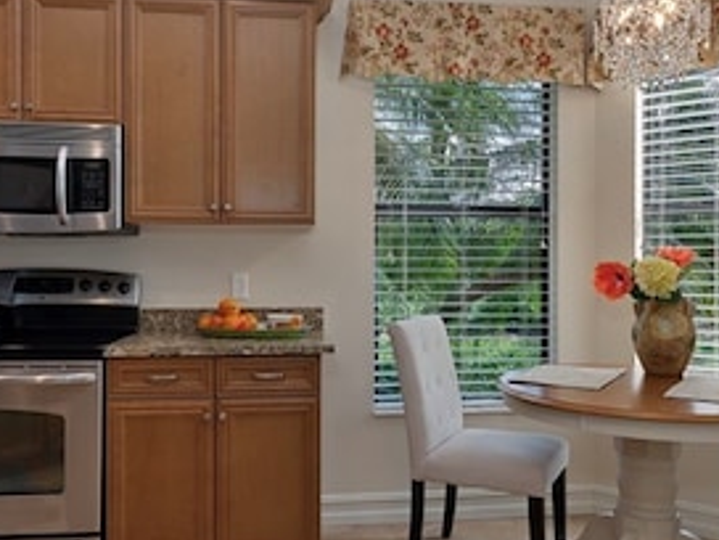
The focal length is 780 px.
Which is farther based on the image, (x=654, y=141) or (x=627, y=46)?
(x=654, y=141)

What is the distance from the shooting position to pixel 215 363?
113 inches

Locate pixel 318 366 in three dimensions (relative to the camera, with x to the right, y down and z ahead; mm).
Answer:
(-156, 367, 2951)

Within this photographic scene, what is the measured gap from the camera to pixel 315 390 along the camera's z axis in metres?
2.94

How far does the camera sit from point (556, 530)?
3.28 meters

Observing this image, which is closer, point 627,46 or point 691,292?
point 627,46

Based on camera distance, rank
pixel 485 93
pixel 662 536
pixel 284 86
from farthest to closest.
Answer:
pixel 485 93, pixel 284 86, pixel 662 536

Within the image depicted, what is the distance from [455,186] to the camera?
374 cm

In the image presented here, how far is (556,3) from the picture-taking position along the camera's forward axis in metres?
3.73

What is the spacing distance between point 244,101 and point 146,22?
48 cm

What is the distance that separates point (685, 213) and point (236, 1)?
2.19m

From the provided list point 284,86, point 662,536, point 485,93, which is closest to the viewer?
point 662,536

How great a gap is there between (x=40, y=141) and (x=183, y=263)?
2.58 feet

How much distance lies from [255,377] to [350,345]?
77cm

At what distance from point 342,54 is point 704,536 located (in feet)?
8.84

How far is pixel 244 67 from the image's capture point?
3.14 m

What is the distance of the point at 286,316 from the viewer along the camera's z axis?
3475 mm

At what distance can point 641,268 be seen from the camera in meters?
2.72

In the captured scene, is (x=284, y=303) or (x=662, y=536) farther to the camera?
(x=284, y=303)

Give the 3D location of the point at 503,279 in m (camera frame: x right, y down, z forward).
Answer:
(0.70, 0.05, 3.78)

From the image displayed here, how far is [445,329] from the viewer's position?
11.5 ft

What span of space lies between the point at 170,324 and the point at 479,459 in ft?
4.82

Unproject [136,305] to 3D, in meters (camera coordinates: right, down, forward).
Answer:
(-0.96, 0.15, 3.35)
